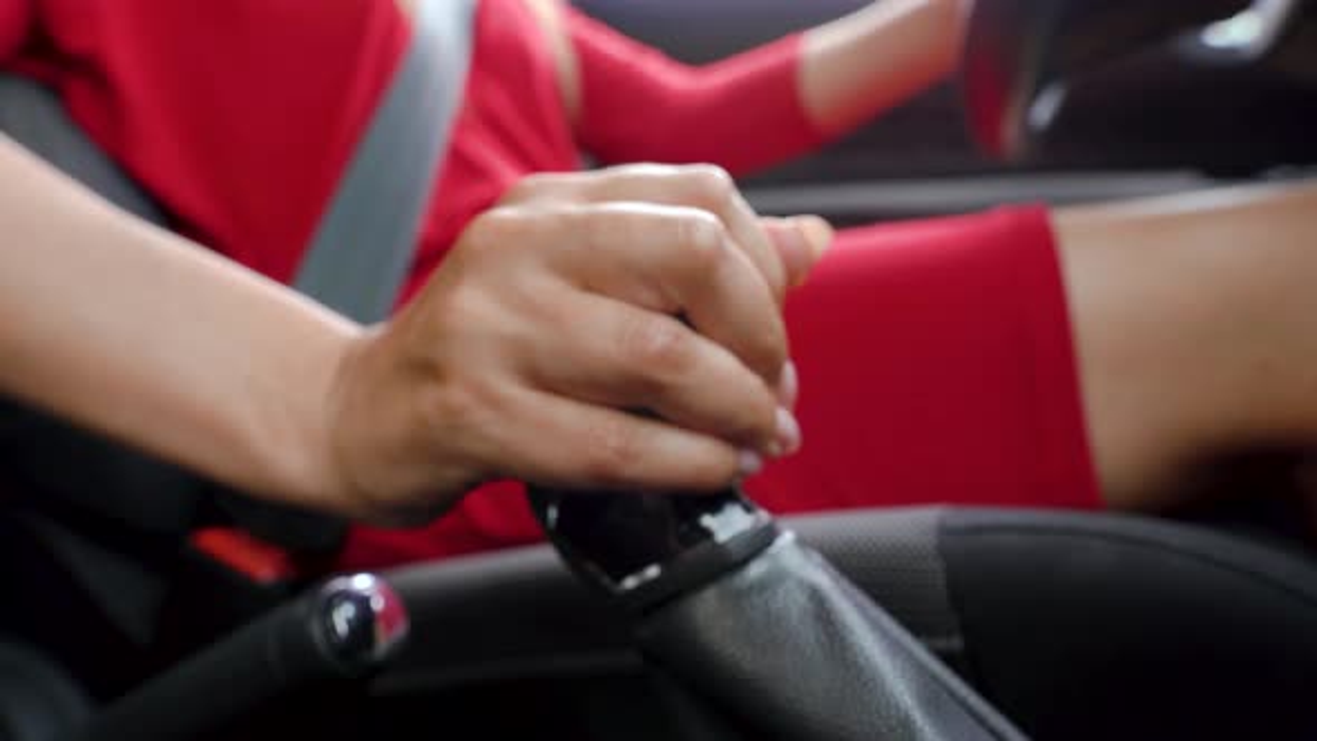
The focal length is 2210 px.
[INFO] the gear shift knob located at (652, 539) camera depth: 579mm
